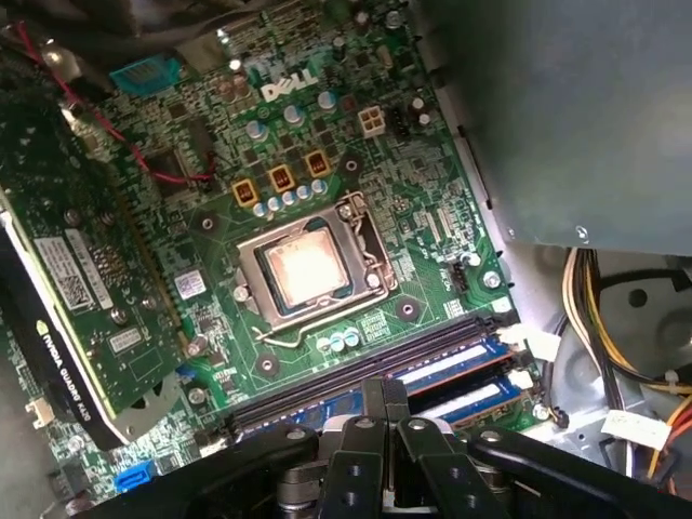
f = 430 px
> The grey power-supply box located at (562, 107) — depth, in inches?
5.0in
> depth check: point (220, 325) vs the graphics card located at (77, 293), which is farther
point (220, 325)
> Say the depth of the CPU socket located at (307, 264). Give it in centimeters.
20.4cm
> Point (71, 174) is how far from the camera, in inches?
6.8in
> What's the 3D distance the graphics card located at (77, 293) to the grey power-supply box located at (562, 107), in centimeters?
16.9cm
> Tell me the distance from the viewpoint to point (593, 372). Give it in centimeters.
22.7cm
